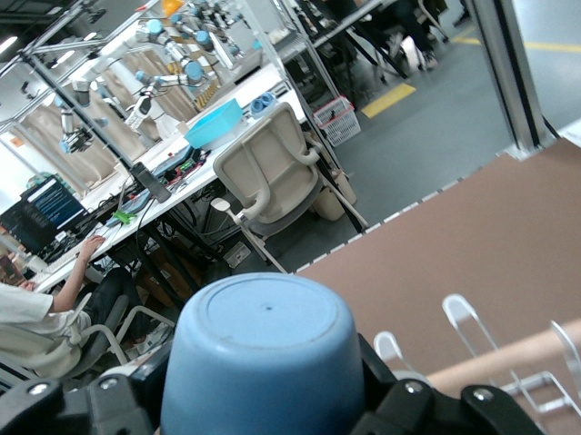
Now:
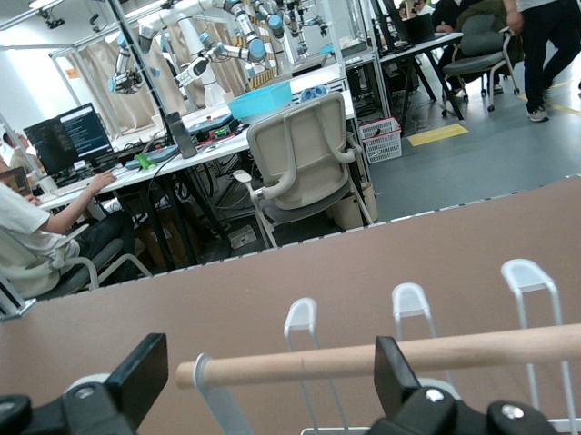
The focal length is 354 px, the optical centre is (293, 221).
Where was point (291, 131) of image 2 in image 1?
[253, 152]
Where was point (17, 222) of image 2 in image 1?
[25, 314]
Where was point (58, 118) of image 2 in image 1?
[25, 199]
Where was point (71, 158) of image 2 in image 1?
[51, 232]
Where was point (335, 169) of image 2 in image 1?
[304, 171]
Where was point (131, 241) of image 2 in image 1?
[135, 293]
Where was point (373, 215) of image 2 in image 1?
[351, 199]
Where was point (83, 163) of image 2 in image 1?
[64, 234]
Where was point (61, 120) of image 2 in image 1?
[29, 200]
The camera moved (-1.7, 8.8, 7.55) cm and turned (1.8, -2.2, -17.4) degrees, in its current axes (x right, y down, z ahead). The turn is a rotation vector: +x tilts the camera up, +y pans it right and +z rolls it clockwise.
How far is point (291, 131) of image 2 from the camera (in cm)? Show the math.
Same point in image 1: (253, 152)
Lens distortion: small
Corrected for the turn = (253, 152) rotated by (-1.8, 2.2, 17.4) degrees = (287, 157)
Shift in y = 157 − 131 = 26 px
Pixels from centre = 157 − 221 = -64 px
Depth = (focal length × move down − pixels from centre × move ahead) ÷ shift = (354 × 8.8 − (-64) × 7.55) ÷ 26 = (3115.2 − (-483.2)) ÷ 26 = 3598.4 ÷ 26 = 138.4 cm
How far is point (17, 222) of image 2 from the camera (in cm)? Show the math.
Same point in image 1: (25, 314)
Lens distortion: small
Corrected for the turn = (25, 314) rotated by (-1.8, 2.2, 17.4) degrees = (28, 242)
Shift in y = 242 − 222 = 20 px
Pixels from centre = 242 − 221 = 21 px
Depth = (focal length × move down − pixels from centre × move ahead) ÷ shift = (354 × 8.8 − 21 × 7.55) ÷ 20 = (3115.2 − 158.55) ÷ 20 = 2956.65 ÷ 20 = 147.8 cm
